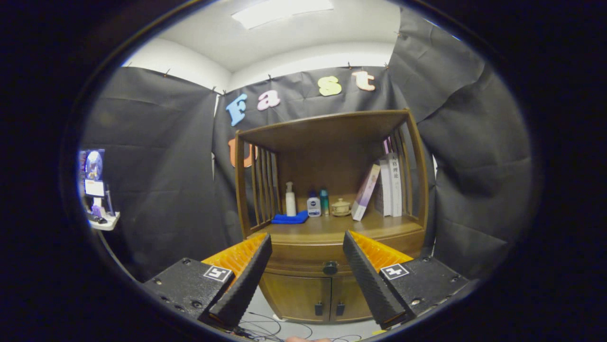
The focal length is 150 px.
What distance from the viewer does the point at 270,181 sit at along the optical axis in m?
0.670

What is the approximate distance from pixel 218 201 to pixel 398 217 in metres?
1.264

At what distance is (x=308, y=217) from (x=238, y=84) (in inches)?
95.39

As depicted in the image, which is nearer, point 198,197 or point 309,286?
point 309,286

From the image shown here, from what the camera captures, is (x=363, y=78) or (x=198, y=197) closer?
(x=198, y=197)

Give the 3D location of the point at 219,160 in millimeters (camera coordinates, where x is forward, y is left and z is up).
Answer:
(1128, 745, 123)

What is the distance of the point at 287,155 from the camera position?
76.1 cm

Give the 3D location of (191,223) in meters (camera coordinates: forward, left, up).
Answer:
(0.805, 0.851, -0.426)

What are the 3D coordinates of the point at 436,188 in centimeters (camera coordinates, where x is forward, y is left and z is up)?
(82.8, -96.1, -13.5)

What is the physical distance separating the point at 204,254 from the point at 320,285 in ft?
3.486

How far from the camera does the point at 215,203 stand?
105.4 cm

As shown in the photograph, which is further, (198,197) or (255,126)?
(255,126)

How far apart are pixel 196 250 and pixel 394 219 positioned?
129.6 cm

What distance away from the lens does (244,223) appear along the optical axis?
1.392 ft

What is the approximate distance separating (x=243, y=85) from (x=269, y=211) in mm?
1636

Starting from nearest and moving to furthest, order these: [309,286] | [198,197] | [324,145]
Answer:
1. [309,286]
2. [324,145]
3. [198,197]

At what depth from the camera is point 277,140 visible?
1.859ft

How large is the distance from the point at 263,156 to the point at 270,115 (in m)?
0.754

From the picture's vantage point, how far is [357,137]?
0.599 meters

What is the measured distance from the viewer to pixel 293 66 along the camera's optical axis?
1.600m

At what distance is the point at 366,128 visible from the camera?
1.618ft

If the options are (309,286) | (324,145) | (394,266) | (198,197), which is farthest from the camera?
(198,197)

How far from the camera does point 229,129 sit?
1.211 metres
